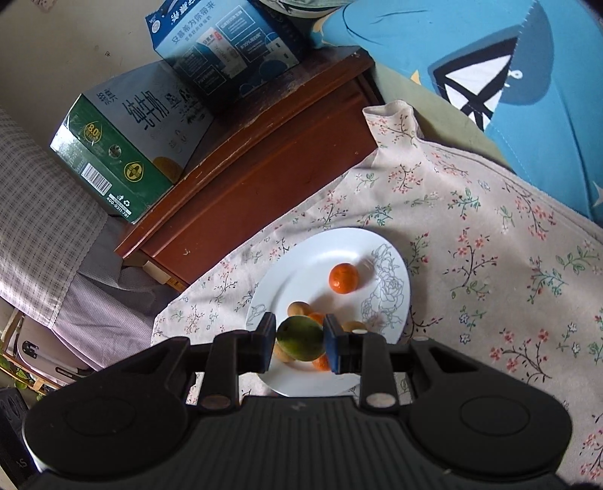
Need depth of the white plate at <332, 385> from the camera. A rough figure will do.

Approximately 0.24 metres

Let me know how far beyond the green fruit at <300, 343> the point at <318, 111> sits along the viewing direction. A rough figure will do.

Approximately 0.20 metres

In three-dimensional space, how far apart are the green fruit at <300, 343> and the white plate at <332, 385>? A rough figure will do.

Approximately 0.13 metres

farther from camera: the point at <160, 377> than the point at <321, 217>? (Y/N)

N

